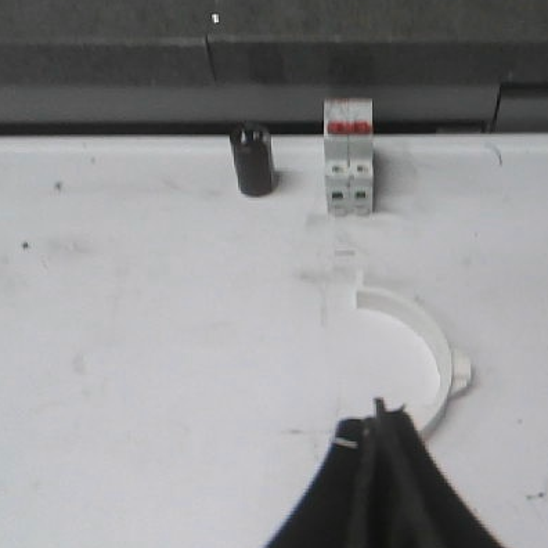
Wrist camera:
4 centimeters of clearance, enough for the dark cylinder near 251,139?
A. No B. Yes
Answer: B.
